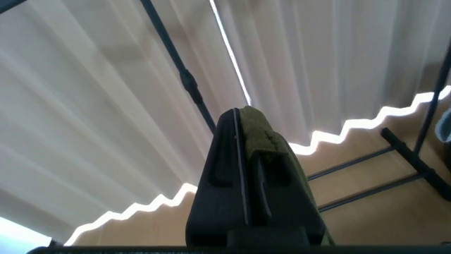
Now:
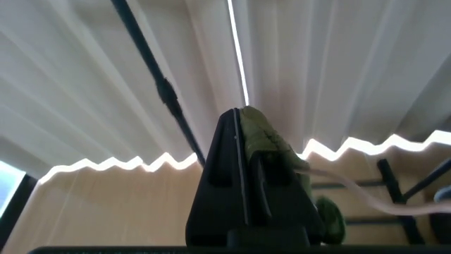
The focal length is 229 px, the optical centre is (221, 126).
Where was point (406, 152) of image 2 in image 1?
[401, 117]
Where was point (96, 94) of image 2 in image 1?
[116, 133]
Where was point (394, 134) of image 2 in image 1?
[383, 106]
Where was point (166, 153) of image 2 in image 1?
[186, 183]
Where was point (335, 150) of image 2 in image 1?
[338, 134]
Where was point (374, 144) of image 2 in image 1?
[370, 119]
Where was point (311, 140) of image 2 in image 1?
[315, 131]
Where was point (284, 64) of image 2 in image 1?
[271, 62]
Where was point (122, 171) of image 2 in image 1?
[147, 214]
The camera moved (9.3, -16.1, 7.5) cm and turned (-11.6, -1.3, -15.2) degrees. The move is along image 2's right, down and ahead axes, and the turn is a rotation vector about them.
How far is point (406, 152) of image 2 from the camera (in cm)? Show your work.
Same point in image 1: (401, 117)
Lens distortion: small
Without the rotation = (401, 117) rotated by (11.6, 1.3, 15.2) degrees = (413, 120)
Parallax in y = 120 − 152 = -32 px
Pixels from centre = 120 − 126 = -6 px
Depth = (focal length × move down − pixels from centre × move ahead) ÷ parallax = (229 × (-16.1) − (-6) × 7.5) ÷ (-32) = (-3686.9 − (-45)) ÷ (-32) = -3641.9 ÷ (-32) = 113.8 cm
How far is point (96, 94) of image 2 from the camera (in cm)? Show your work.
Same point in image 1: (116, 133)
Lens distortion: small
Without the rotation = (116, 133) rotated by (11.6, 1.3, 15.2) degrees = (128, 59)
Parallax in y = 59 − 94 = -35 px
Pixels from centre = 59 − 126 = -67 px
Depth = (focal length × move down − pixels from centre × move ahead) ÷ parallax = (229 × (-16.1) − (-67) × 7.5) ÷ (-35) = (-3686.9 − (-502.5)) ÷ (-35) = -3184.4 ÷ (-35) = 91.0 cm
